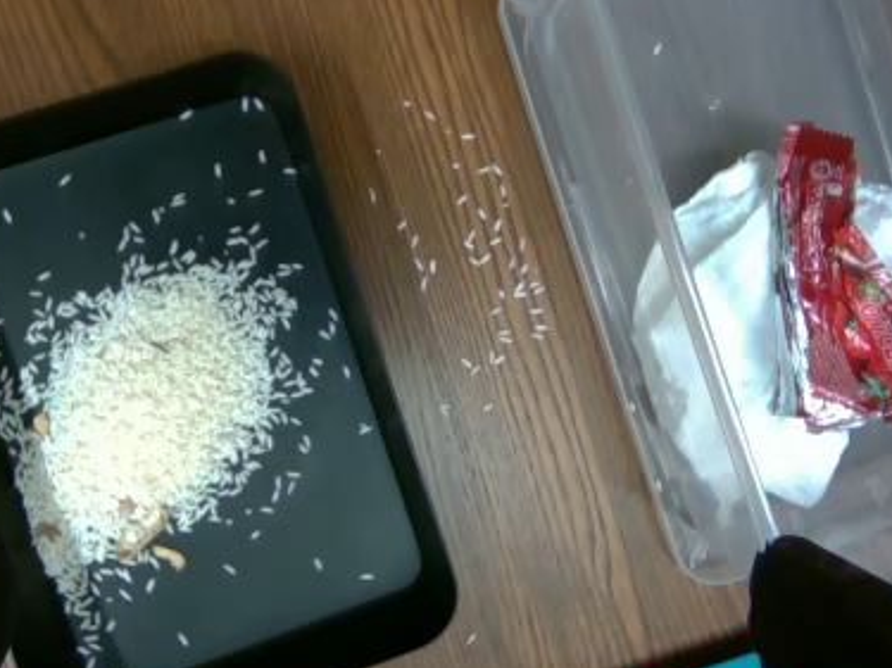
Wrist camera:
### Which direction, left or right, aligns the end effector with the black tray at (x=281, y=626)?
left

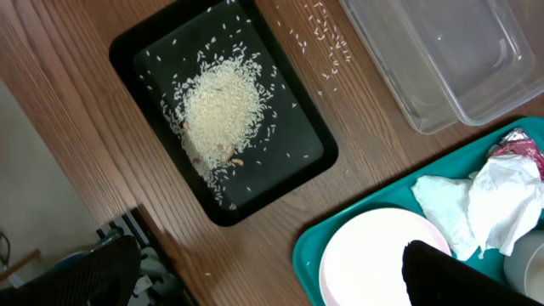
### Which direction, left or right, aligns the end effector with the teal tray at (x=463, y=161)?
right

